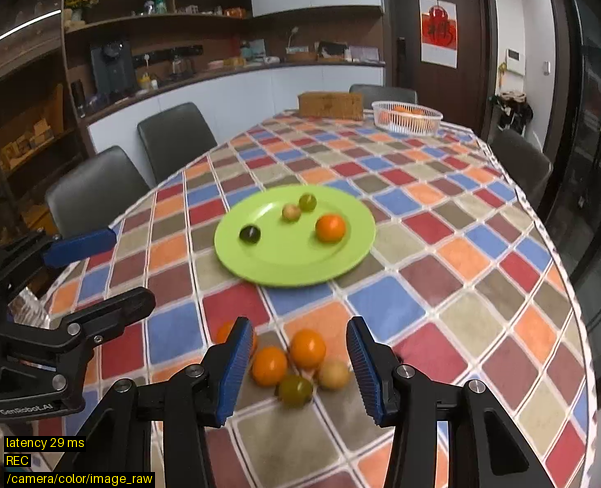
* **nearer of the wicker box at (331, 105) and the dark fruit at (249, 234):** the dark fruit
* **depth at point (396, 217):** 14.9 inches
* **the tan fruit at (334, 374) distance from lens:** 7.3 inches
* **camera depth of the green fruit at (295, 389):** 7.0 inches
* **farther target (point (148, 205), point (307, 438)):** point (148, 205)
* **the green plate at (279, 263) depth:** 12.3 inches
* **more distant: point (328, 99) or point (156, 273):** point (328, 99)
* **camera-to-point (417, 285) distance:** 10.8 inches
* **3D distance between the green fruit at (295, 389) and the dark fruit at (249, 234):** 8.3 inches
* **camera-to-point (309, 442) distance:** 6.2 inches
